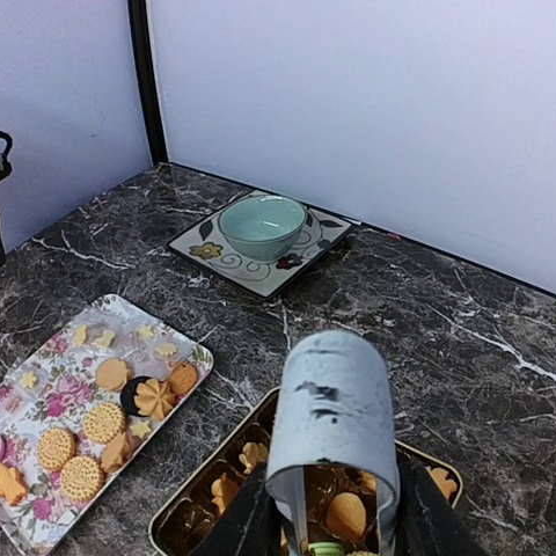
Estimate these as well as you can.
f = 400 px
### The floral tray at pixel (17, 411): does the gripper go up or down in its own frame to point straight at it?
down

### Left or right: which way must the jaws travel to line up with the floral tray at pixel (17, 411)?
left

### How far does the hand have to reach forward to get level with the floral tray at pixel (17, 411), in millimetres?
about 173mm

